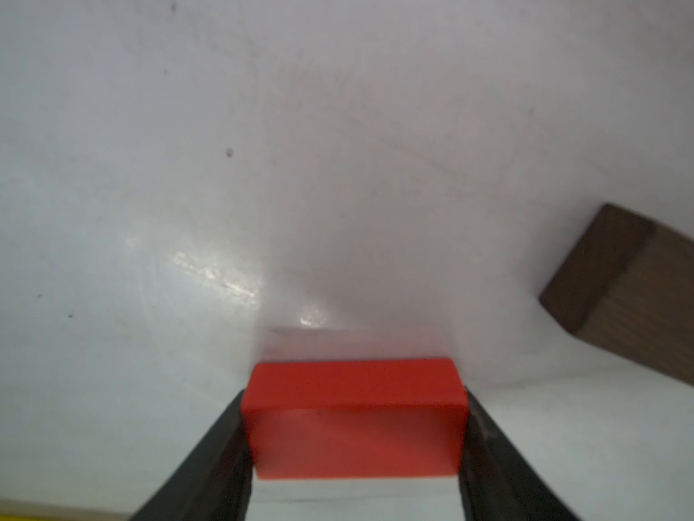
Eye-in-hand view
If the frame stays fixed, which way must the picture move to put the brown block at 643,292 in the centre, left or right?
Left
From the viewpoint of someone looking back toward the camera, is the brown block at 643,292 on their left or right?
Left
